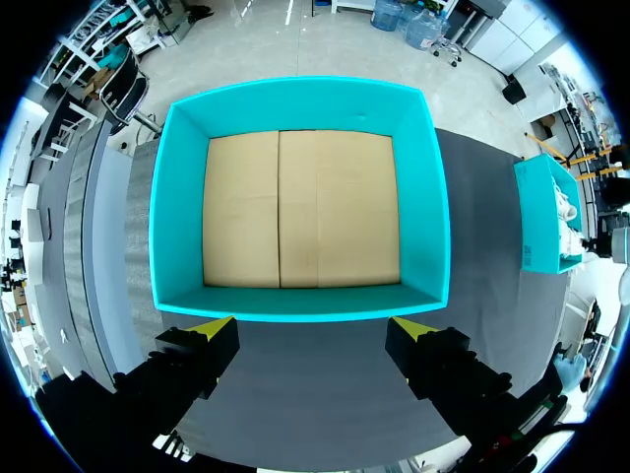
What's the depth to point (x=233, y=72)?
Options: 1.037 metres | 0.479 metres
1.037 metres
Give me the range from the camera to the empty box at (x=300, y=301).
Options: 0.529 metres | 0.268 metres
0.268 metres
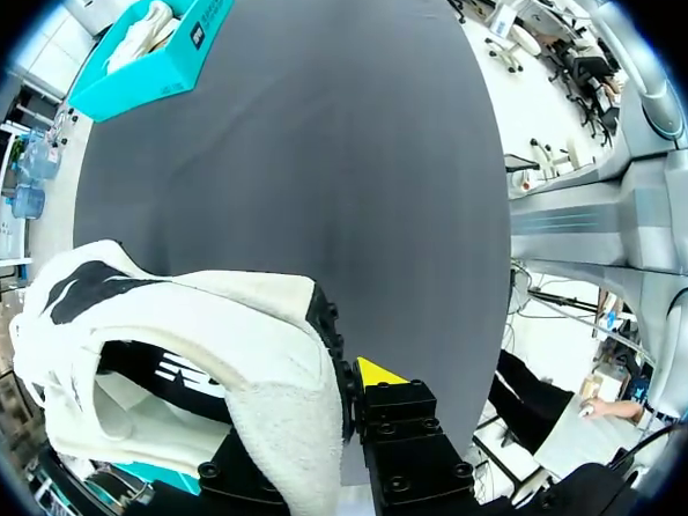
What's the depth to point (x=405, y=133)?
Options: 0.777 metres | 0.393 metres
0.393 metres
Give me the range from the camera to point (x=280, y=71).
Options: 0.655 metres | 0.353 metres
0.353 metres
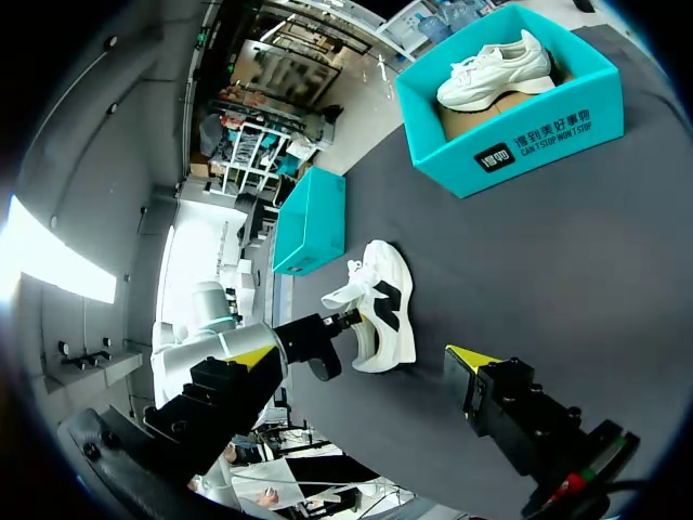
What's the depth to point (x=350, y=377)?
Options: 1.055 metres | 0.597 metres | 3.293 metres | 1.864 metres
0.597 metres
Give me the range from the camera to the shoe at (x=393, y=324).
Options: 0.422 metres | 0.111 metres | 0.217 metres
0.422 metres
